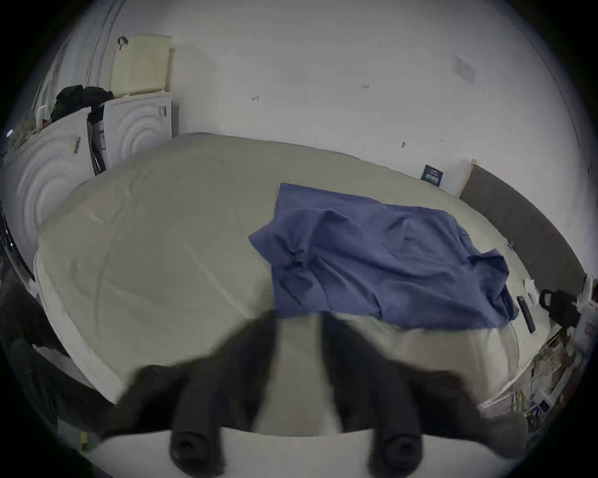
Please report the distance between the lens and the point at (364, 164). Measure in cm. 84.0 cm.
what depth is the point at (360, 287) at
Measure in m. 0.196 m.
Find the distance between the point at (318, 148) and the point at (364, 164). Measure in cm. 33.7 cm.
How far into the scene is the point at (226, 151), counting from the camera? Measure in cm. 62.2 cm.
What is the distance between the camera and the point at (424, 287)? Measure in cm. 21.5 cm.
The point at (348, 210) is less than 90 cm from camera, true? Yes.
